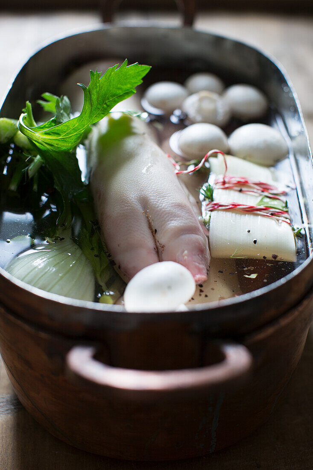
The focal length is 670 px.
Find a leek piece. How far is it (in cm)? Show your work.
Pixel: (247, 224)
Edges: (218, 156), (263, 258)
Size in pixels = √((263 − 218)² + (258 − 156)²) = 111 px
True size ≈ 8.2 cm
Depth = focal length × true size / size in pixels = 670 × 8.2 / 111 = 49.5 cm
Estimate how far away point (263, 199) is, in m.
0.522
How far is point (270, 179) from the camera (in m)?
0.548
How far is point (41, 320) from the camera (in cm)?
40.0
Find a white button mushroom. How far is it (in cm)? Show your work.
Pixel: (159, 288)
Edges: (124, 300), (192, 277)
Size in pixels = √((192 − 124)² + (300 − 277)²) = 72 px
True size ≈ 4.4 cm
Depth = focal length × true size / size in pixels = 670 × 4.4 / 72 = 40.9 cm
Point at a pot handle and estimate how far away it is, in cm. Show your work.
Pixel: (160, 377)
Edges: (70, 374), (249, 369)
Size in pixels = √((249 − 70)² + (374 − 369)²) = 179 px
True size ≈ 9.8 cm
Depth = focal length × true size / size in pixels = 670 × 9.8 / 179 = 36.7 cm
